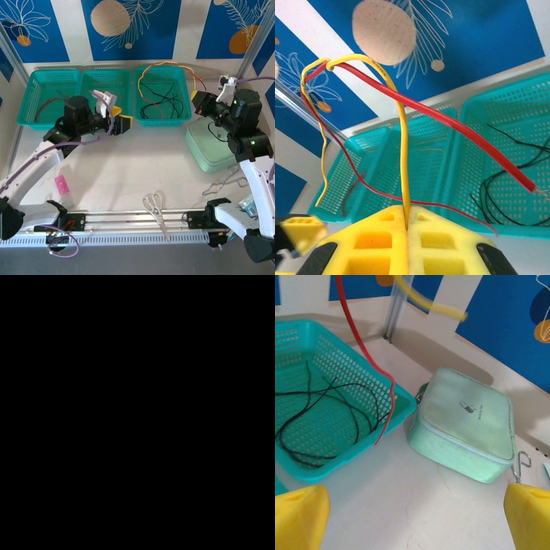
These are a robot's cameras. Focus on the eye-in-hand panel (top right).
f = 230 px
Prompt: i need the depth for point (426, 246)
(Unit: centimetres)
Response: 7.2 centimetres

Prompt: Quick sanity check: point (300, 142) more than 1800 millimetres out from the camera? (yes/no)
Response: No

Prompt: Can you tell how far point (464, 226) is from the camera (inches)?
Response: 15.8 inches

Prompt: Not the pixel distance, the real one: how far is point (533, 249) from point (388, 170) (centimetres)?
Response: 43.2 centimetres

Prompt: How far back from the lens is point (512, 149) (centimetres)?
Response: 55.1 centimetres

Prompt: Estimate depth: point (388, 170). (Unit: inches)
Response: 27.9 inches

